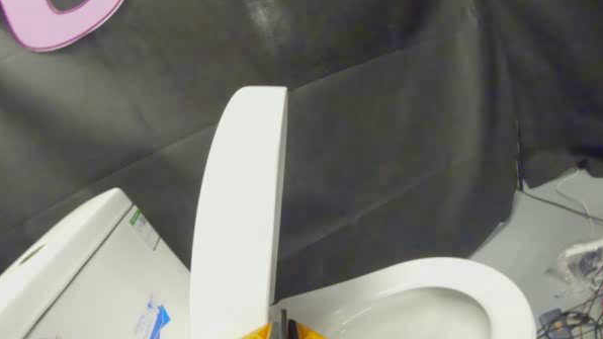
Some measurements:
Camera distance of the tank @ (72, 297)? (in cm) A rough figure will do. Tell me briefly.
It's 24 centimeters away.
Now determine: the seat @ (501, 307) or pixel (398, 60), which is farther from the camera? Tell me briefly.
Pixel (398, 60) is further.
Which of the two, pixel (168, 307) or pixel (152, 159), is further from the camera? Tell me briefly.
I'd go with pixel (152, 159).
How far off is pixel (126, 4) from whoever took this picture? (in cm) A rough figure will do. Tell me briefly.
It's 50 centimeters away.
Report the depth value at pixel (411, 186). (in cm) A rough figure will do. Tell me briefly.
Depth: 81 centimeters.
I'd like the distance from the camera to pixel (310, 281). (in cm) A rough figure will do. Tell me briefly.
Close to 76 centimeters.
